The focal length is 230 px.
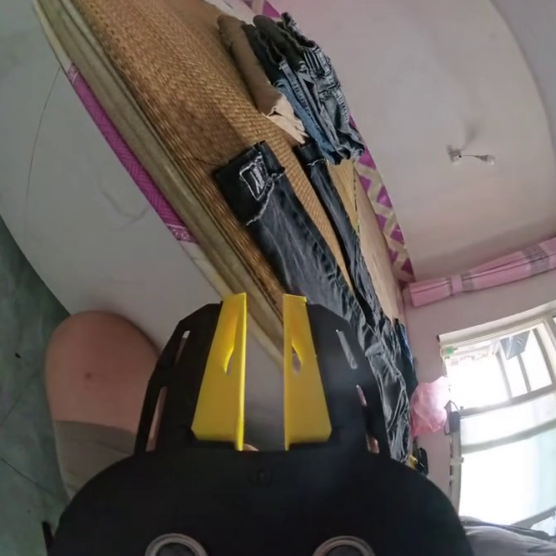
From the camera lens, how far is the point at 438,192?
83.99 inches

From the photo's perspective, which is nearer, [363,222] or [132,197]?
[132,197]

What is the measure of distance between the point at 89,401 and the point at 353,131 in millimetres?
948

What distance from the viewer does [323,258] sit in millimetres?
450

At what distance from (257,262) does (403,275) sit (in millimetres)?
3065

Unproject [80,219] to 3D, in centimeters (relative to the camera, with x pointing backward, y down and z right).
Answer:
(-26.7, -9.3, -29.0)

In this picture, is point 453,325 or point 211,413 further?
point 453,325

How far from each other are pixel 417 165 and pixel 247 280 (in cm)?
259.0

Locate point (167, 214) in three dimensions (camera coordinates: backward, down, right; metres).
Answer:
(-0.230, -0.069, -0.116)

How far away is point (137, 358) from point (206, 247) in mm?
284

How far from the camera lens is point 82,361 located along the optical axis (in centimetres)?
29.0

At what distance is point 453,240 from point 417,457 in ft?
7.728

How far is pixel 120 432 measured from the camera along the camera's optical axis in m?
0.265

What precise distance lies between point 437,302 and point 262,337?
2.950 meters

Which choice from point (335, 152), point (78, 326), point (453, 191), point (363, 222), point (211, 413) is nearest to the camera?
point (211, 413)

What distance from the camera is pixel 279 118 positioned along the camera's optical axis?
47.2cm

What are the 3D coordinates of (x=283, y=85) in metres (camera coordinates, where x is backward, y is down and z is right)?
(-0.440, -0.443, 0.017)

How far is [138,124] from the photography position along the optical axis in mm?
186

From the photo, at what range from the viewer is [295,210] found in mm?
399

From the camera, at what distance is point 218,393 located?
2.74 inches

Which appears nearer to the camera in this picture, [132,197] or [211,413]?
[211,413]

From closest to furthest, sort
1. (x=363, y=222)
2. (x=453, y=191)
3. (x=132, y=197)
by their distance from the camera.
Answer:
(x=132, y=197) → (x=363, y=222) → (x=453, y=191)

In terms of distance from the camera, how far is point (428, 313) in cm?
245.5
